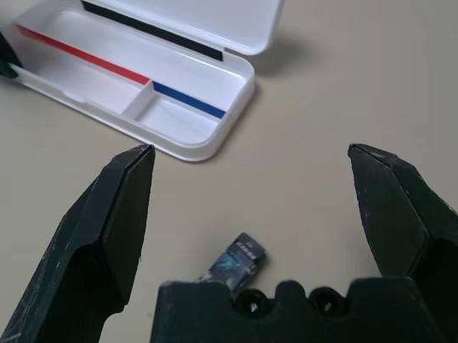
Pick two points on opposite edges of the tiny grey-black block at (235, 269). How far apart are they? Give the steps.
Real size ≈ 1.9 cm
Opposite edges: (220, 255), (248, 281)
Apparent size = √((248 − 220)² + (281 − 255)²) = 38 px
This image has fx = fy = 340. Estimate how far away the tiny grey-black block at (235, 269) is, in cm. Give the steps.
Depth = focal length × real size ÷ apparent size = 340 × 1.9 ÷ 38 = 17.0 cm
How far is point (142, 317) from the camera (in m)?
0.162
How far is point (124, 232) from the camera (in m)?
0.089
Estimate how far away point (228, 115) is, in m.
0.224
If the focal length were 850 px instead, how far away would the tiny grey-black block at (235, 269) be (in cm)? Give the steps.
Depth = focal length × real size ÷ apparent size = 850 × 1.9 ÷ 38 = 42.5 cm
